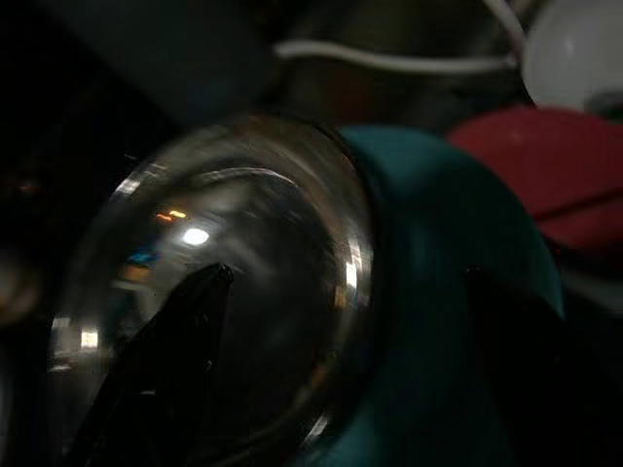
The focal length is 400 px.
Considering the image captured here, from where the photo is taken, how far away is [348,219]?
0.474 feet

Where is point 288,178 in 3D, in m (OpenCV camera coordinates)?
(-0.011, -0.021, 0.160)

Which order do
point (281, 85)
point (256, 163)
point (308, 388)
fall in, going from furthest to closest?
point (281, 85) → point (256, 163) → point (308, 388)

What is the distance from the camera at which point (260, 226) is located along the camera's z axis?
0.159m

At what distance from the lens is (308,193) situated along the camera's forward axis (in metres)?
0.153

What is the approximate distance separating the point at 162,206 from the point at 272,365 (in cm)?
9.4

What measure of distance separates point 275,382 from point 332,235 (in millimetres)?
55

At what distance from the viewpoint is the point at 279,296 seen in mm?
147

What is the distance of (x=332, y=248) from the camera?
14.5 centimetres

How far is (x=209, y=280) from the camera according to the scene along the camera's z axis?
9.5 cm

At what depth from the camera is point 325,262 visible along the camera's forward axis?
0.144 metres

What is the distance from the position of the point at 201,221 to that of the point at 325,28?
0.277 meters

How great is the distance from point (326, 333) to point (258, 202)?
0.062m

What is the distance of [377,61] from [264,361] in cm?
32.9

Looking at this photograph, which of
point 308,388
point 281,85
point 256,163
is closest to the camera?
point 308,388

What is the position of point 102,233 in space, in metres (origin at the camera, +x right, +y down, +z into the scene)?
(-0.105, 0.002, 0.192)

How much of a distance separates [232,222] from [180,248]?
0.093 feet

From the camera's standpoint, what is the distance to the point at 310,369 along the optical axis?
0.128m

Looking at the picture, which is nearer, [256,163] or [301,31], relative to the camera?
[256,163]

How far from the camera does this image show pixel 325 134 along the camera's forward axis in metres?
0.162

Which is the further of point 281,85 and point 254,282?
point 281,85

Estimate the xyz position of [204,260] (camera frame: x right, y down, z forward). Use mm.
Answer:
(-47, 12, 167)

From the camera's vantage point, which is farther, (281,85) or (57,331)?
(281,85)
